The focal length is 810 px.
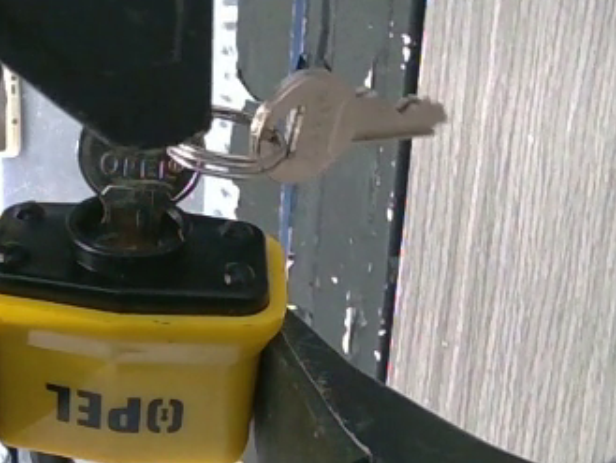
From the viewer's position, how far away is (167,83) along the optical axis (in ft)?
0.299

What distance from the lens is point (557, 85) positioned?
248 mm

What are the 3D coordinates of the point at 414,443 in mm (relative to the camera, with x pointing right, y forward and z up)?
(10, 85, -21)

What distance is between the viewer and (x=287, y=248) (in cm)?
35.1

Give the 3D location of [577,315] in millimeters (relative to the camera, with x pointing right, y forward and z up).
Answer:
(74, 249, -24)

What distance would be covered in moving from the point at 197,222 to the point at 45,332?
0.097ft

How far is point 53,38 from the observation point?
3.24 inches

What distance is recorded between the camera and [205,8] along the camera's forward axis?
8.9 cm

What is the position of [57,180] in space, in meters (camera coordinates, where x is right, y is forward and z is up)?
(-0.179, 0.555, 0.036)

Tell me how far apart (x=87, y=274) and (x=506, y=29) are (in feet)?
0.598

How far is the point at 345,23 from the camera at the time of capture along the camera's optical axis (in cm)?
31.2

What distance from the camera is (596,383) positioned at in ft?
0.812

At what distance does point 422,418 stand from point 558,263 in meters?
0.169

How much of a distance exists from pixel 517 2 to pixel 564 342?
10.0 cm

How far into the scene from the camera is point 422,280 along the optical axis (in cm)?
29.5

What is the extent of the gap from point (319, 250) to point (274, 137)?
21.3 cm

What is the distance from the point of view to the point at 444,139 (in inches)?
11.07

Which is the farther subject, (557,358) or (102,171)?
(557,358)

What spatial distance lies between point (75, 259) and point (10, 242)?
10 millimetres
